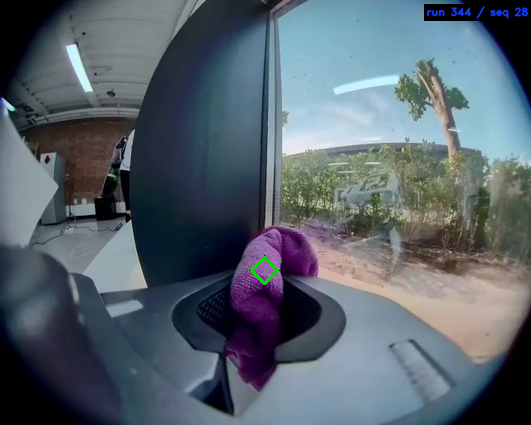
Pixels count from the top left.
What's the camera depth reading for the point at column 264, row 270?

75 mm.

